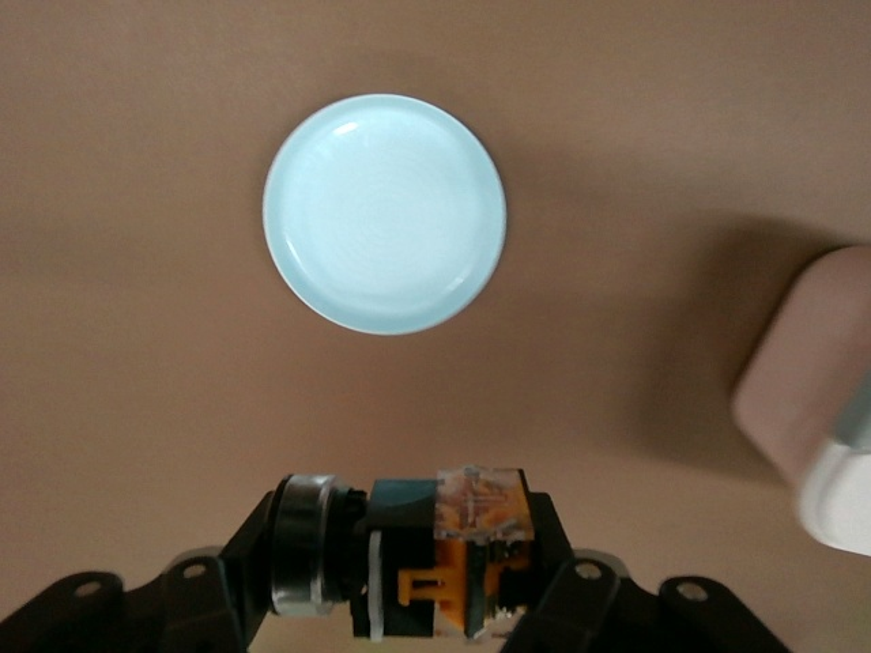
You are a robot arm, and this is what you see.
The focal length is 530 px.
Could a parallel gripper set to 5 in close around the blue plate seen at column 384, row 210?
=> No.
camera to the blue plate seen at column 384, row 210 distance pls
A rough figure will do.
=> Estimated at 42 cm.
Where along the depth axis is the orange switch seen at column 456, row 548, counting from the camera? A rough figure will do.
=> Its depth is about 12 cm.
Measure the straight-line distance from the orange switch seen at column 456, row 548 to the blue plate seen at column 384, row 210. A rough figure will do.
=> ~33 cm
